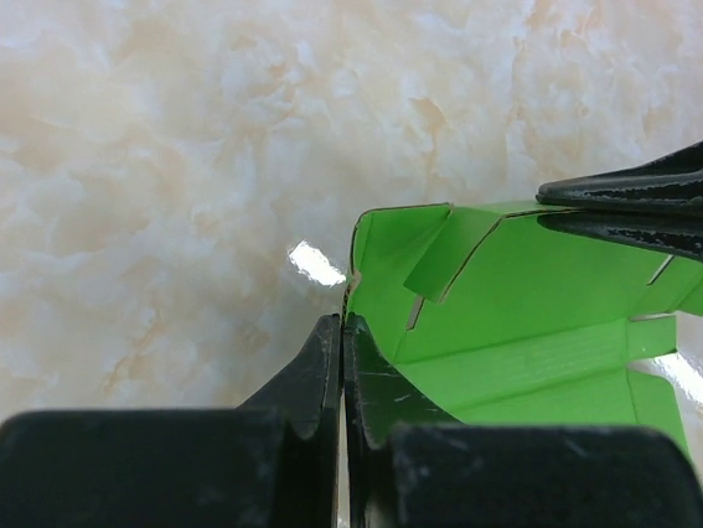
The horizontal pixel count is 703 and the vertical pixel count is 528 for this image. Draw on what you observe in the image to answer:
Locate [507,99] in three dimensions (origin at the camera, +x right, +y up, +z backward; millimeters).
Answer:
(82, 86, -254)

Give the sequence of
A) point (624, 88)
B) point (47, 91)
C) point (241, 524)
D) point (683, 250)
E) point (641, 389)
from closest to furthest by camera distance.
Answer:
point (241, 524)
point (683, 250)
point (47, 91)
point (641, 389)
point (624, 88)

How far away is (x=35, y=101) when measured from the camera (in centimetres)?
17.6

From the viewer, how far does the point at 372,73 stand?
229mm

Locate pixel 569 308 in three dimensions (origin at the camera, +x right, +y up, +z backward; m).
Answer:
(0.096, -0.019, -0.214)

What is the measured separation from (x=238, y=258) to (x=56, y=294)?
0.213 ft

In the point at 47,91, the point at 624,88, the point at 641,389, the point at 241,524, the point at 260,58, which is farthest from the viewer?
the point at 624,88

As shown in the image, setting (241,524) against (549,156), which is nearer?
(241,524)

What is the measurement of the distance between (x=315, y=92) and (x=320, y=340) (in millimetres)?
136

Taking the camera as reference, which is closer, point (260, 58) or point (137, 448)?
point (137, 448)

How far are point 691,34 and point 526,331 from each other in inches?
10.02

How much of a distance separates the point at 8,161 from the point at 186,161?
62 millimetres

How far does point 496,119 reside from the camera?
0.249 meters

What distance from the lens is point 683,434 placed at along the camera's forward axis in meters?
0.242

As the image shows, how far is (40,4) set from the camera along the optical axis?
0.603ft

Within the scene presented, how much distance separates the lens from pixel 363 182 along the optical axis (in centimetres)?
21.6

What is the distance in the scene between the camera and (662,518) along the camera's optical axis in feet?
0.098

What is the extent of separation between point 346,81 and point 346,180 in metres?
0.049

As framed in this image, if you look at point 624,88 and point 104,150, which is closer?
point 104,150

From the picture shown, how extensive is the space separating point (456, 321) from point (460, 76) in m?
0.130

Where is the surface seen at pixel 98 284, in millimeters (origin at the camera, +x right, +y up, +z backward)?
(-91, -7, -171)

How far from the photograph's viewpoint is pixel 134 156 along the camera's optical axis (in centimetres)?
18.4

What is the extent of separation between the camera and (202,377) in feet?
0.579
